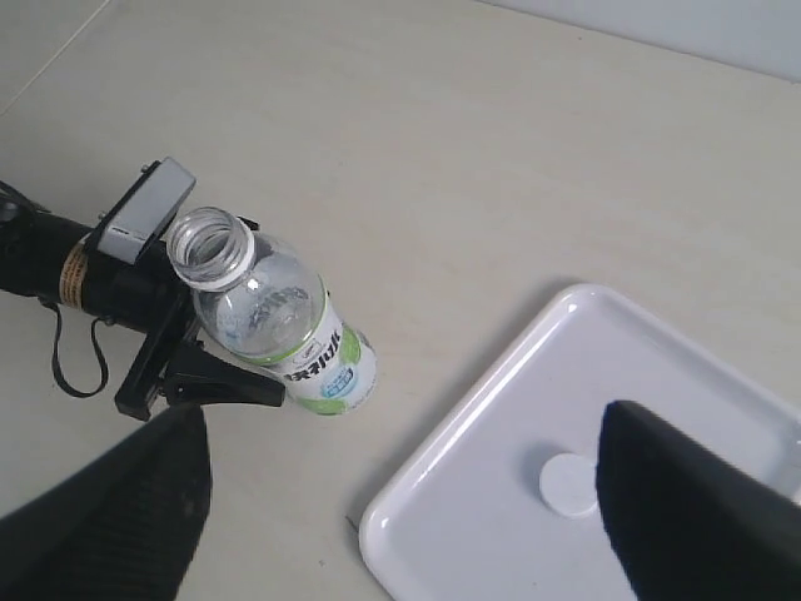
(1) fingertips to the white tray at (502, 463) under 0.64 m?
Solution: Yes
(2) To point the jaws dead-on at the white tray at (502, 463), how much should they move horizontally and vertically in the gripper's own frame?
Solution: Right 0.075 m, down 0.202 m
